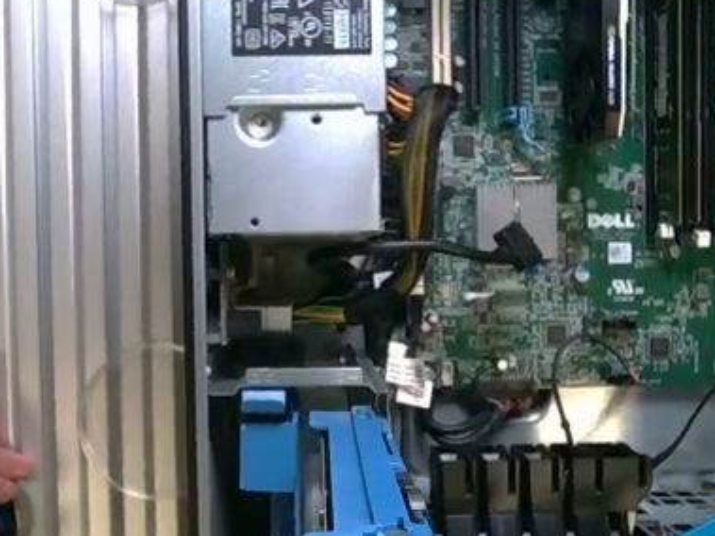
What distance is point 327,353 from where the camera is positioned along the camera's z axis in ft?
1.228

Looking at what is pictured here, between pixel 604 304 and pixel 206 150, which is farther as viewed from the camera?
pixel 604 304

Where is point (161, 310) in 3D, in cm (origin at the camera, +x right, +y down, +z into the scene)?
(-11.8, 2.5, 43.8)

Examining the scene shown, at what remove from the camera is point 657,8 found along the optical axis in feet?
1.382

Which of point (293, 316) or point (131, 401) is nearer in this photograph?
point (293, 316)

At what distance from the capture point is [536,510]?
1.146 feet

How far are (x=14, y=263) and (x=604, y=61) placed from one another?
34.4 centimetres

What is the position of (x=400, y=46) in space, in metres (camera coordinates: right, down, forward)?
(0.023, -0.123, 0.416)

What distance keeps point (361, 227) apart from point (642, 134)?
0.757 ft

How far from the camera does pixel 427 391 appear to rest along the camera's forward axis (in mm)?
364

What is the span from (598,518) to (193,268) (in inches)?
8.85

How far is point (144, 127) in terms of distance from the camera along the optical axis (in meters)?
0.437

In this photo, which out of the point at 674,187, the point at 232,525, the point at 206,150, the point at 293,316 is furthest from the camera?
the point at 674,187

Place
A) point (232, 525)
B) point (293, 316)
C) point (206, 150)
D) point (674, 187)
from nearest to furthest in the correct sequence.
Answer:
point (206, 150)
point (232, 525)
point (293, 316)
point (674, 187)

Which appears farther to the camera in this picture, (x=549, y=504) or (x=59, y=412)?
(x=59, y=412)

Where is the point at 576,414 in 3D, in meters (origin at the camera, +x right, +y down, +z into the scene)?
(0.129, 0.087, 0.446)

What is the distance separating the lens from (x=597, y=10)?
363mm

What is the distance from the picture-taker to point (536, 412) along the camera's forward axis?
1.452 feet

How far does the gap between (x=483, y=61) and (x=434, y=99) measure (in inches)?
3.71

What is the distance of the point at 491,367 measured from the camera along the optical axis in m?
0.425

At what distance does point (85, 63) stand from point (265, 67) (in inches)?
8.50

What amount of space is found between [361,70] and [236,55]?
45 mm

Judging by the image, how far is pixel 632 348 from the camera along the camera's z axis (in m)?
0.430
